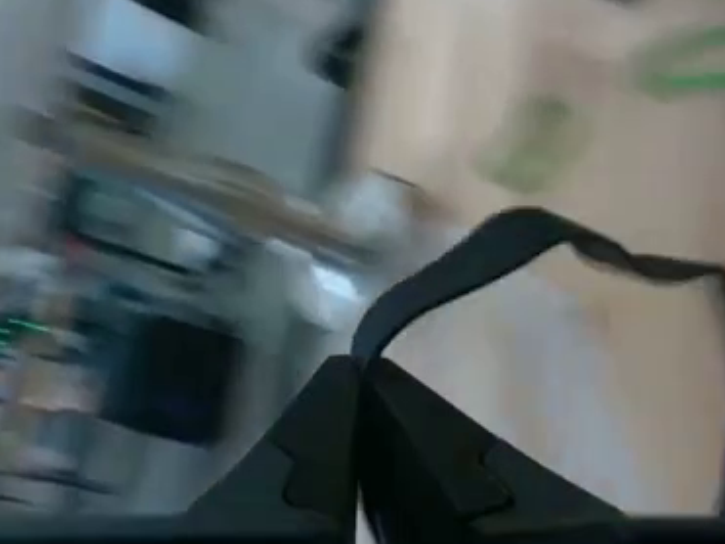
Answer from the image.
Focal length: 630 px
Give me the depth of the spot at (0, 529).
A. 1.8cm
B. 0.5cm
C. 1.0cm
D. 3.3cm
D
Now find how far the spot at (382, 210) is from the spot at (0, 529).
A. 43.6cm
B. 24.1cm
A
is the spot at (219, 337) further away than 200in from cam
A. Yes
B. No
B
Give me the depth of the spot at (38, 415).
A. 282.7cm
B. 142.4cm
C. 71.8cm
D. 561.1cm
A
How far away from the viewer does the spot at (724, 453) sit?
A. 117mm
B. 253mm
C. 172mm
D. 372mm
B
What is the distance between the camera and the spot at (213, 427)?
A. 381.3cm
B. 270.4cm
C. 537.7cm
B
